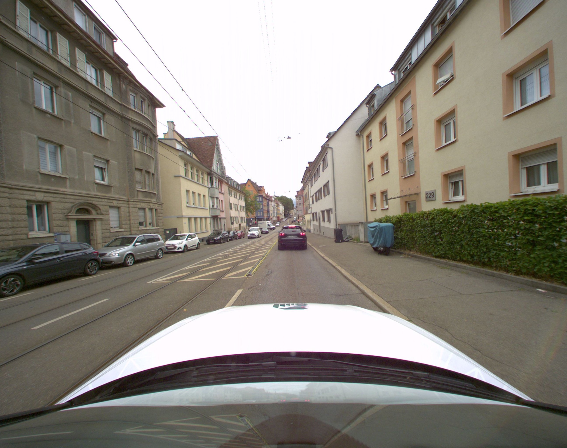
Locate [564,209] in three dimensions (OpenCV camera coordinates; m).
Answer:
(4.85, -0.23, 3.72)

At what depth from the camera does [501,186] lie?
7.30 metres

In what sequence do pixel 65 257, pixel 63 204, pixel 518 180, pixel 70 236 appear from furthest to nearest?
pixel 63 204
pixel 70 236
pixel 65 257
pixel 518 180

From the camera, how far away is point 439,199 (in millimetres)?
10275

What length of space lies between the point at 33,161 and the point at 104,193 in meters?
4.20

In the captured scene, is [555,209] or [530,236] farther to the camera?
[530,236]

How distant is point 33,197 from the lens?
10385 mm

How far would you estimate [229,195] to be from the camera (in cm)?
4441

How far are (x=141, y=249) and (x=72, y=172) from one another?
6369mm

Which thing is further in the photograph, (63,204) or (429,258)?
(63,204)

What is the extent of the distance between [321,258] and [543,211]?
7457 mm

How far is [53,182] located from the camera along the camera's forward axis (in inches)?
448

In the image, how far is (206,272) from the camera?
26.2 ft

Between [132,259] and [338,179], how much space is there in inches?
675

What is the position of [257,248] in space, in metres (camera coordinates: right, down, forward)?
(-2.41, 1.98, 16.80)

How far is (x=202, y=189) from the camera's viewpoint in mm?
30313

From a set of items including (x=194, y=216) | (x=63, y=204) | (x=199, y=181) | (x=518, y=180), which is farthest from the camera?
(x=199, y=181)

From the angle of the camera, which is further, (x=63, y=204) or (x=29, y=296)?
(x=63, y=204)

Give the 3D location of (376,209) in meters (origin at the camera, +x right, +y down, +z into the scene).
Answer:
(7.69, -1.17, 18.34)

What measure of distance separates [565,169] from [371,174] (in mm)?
13653

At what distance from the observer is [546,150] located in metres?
6.17

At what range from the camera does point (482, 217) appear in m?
5.08

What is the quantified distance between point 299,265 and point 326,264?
1092 millimetres
